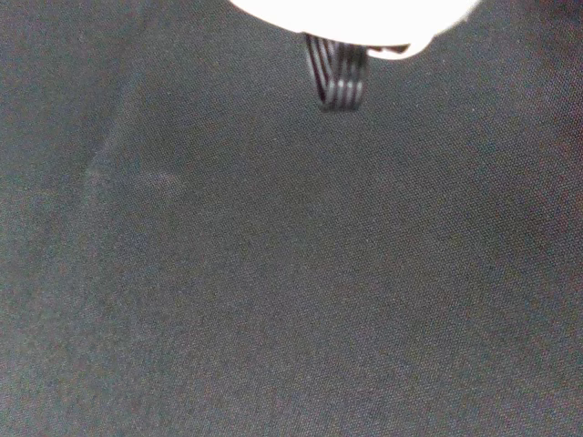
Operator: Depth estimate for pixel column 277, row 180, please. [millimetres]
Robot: 196
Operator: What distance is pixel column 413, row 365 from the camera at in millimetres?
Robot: 178
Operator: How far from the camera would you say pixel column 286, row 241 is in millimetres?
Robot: 192
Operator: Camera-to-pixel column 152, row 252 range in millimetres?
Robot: 201
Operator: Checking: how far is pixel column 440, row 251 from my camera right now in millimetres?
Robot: 181
